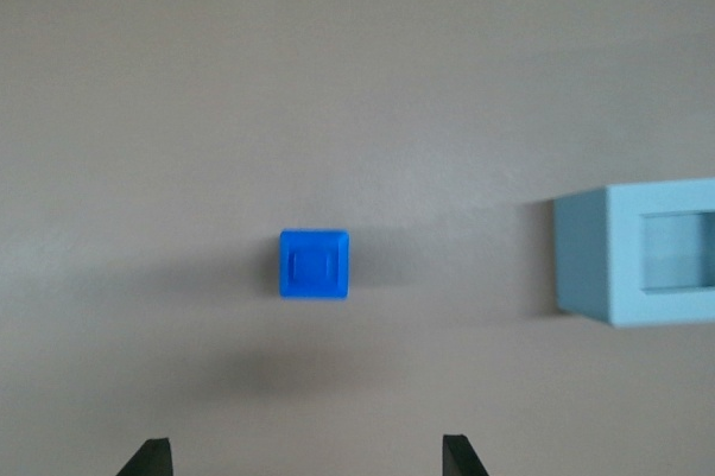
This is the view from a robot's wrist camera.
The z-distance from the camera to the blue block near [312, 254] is 30.0cm.
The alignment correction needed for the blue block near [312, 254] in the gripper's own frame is 0.9cm left and 4.8cm up.
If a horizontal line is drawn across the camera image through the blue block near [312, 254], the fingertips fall below it.
